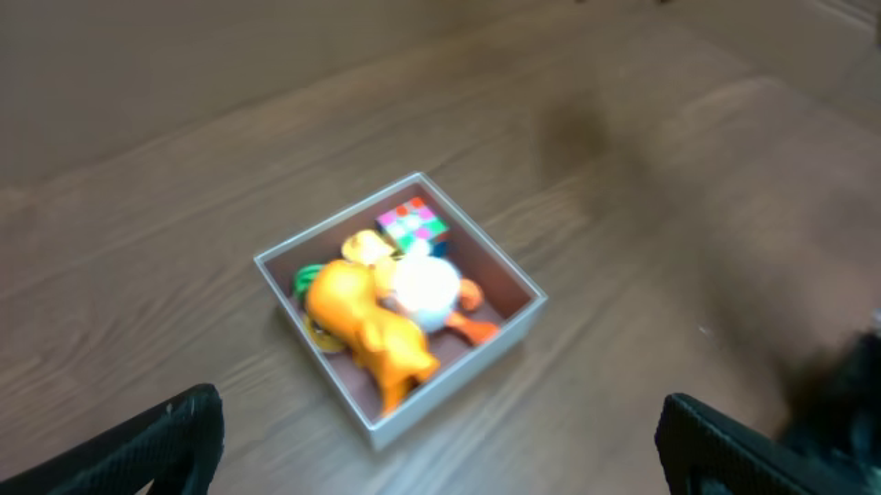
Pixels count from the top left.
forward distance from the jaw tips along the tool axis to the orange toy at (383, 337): 9.4 inches
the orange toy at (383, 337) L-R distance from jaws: left 1.9 inches
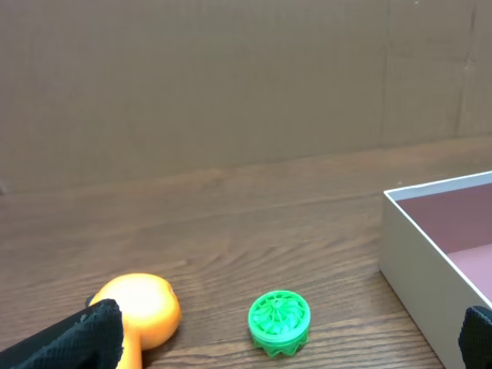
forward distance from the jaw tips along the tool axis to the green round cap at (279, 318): 5.4 inches
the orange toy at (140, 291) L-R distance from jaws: left 4.7 inches
